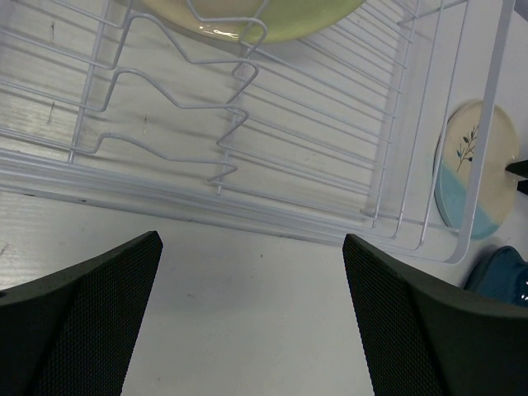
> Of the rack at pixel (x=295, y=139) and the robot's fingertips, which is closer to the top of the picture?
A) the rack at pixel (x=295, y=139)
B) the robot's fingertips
A
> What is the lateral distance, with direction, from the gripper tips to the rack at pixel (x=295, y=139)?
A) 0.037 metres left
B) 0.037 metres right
B
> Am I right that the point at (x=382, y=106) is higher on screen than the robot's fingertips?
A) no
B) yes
B
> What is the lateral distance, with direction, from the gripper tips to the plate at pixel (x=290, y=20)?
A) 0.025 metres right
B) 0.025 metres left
A
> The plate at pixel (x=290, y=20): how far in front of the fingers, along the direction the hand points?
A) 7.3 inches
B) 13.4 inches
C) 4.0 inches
A
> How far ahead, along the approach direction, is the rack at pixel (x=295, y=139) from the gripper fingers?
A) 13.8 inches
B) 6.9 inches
B
